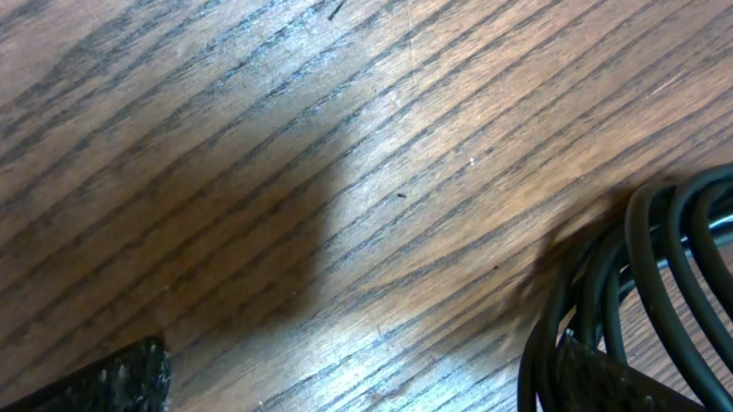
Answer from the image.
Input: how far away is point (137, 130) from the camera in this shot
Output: 0.088m.
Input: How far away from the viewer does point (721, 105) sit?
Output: 0.130m.
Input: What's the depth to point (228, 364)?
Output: 0.101m.
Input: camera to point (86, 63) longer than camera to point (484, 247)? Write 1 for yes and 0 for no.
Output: 0
